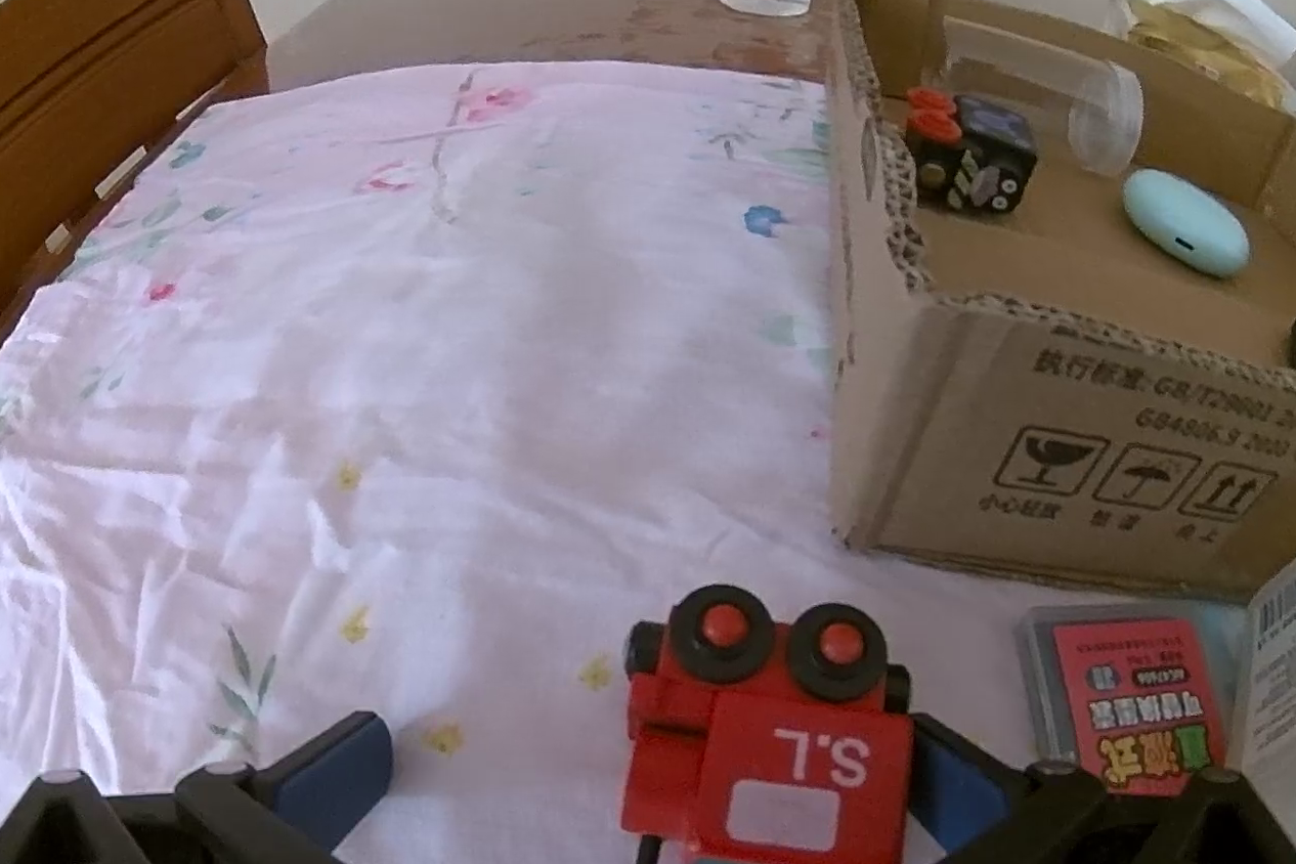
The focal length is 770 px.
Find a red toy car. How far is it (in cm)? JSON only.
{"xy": [772, 736], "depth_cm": 11.9}
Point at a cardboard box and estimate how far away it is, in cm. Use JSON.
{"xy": [1056, 403], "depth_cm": 12.1}
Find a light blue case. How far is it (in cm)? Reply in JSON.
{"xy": [1181, 218], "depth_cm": 21.6}
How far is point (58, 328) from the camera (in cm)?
22.1
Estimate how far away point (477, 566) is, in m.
0.167
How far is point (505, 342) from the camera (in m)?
0.205
